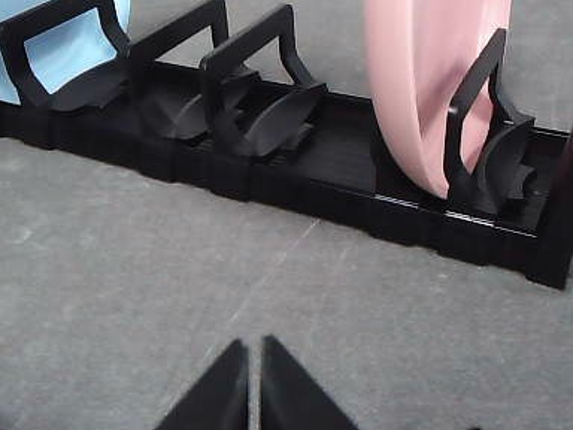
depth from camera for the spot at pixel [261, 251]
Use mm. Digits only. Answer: 342
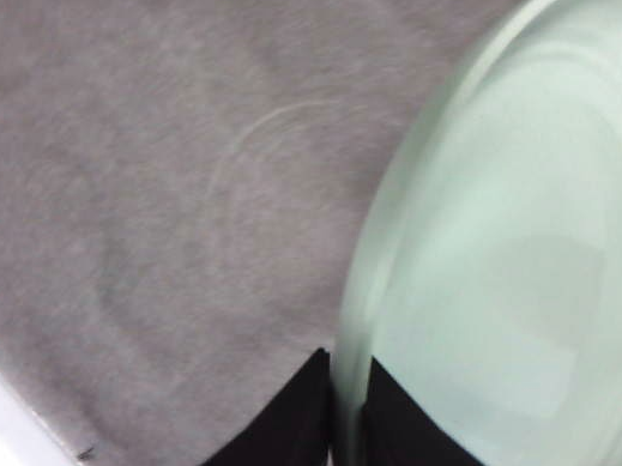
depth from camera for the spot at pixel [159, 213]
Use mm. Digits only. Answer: 248
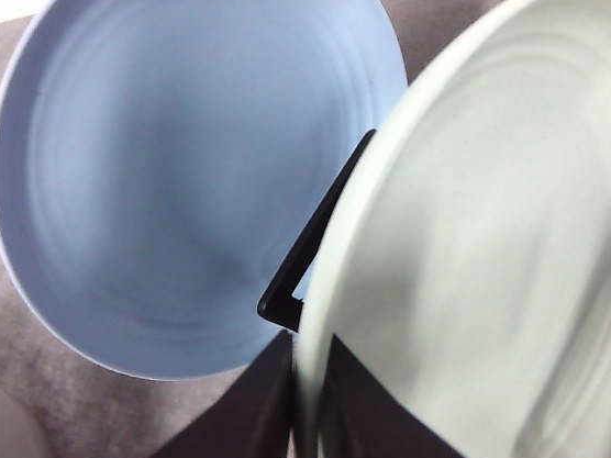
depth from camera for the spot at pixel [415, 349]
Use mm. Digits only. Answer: 146
